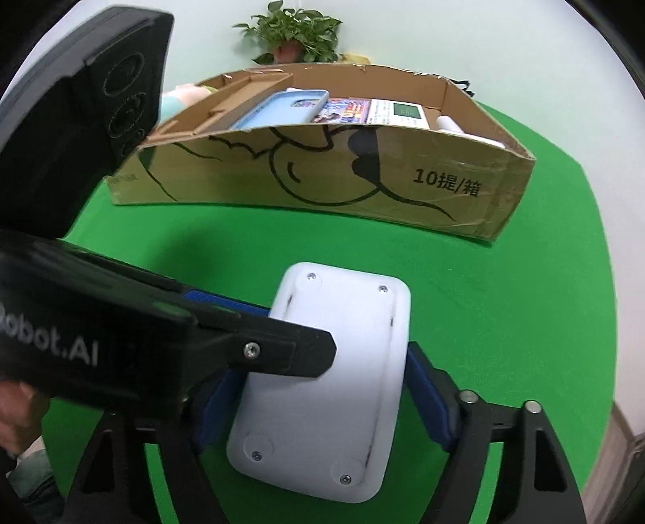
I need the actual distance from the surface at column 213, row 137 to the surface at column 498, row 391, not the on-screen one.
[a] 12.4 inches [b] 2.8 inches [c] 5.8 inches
[a] 12.4 inches
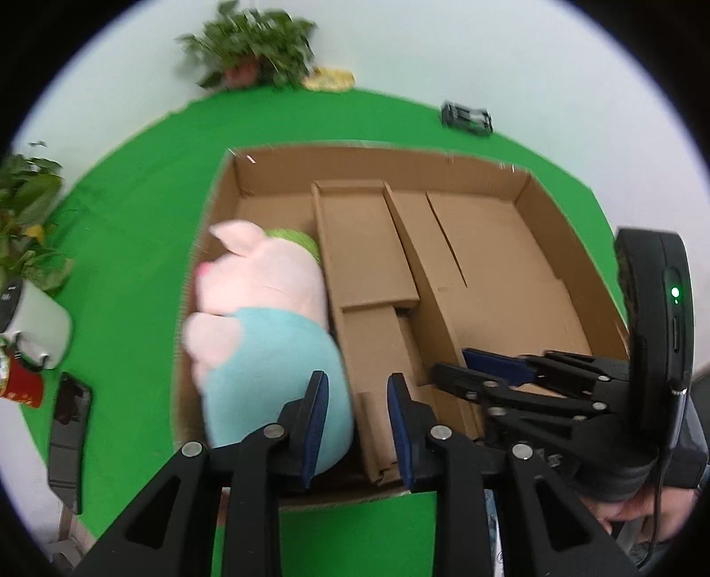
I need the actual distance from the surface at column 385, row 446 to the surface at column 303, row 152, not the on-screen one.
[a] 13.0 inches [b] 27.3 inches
[a] 13.0 inches
